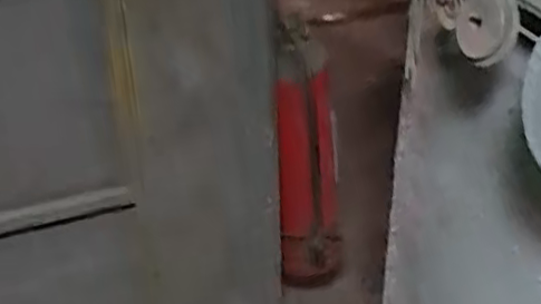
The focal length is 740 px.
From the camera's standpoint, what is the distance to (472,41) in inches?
20.83

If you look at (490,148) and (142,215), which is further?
(142,215)

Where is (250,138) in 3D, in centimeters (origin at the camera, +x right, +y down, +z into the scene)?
(-3.8, -2.5, 139.0)

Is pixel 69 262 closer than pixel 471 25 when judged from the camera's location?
No

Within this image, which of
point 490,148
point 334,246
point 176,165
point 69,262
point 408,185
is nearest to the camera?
point 490,148

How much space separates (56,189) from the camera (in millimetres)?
1438

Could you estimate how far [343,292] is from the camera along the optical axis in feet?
5.57

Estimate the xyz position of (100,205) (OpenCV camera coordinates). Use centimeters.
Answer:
(-31.0, 9.8, 136.7)

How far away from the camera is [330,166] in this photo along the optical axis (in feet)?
5.12

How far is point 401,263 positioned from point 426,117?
0.20 metres

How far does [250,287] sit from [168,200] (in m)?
0.39

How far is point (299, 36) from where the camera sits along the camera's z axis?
51.68 inches

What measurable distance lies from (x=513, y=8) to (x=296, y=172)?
3.654ft

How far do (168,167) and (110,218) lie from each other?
0.15 m

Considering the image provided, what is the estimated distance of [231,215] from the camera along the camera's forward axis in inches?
61.74

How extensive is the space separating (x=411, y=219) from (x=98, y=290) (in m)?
0.72

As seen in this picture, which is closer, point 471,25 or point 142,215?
point 471,25

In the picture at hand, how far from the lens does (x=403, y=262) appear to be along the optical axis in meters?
0.82

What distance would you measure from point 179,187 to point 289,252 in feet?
1.03

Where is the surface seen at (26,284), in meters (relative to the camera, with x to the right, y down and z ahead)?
(-0.421, 0.229, 1.292)

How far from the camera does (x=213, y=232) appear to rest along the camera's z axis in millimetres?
1600

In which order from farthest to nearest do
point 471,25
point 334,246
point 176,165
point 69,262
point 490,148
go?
point 334,246, point 176,165, point 69,262, point 490,148, point 471,25

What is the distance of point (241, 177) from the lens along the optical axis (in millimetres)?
1481
